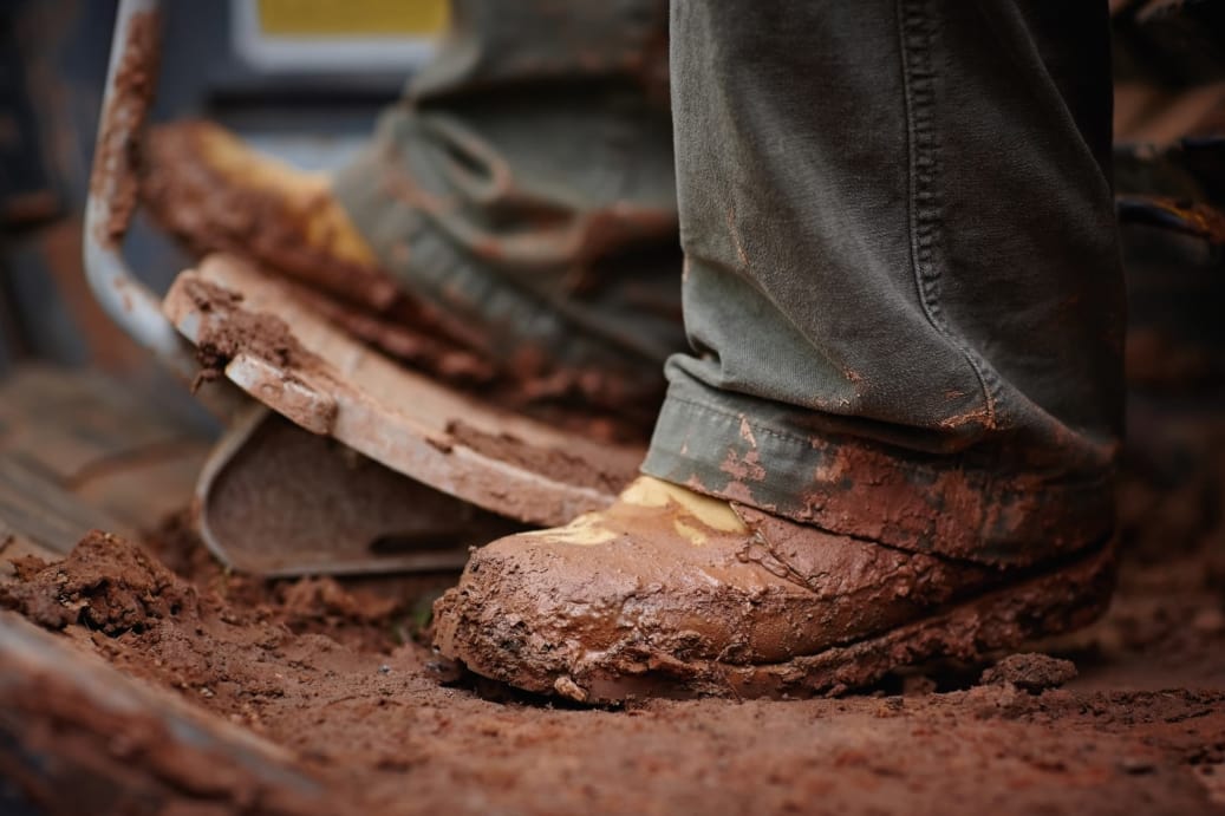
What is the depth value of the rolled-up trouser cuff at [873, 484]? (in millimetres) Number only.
772
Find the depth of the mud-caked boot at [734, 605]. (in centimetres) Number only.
74.8
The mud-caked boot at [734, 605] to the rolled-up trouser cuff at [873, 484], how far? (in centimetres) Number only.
8.6
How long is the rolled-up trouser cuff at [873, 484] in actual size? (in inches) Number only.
8.2
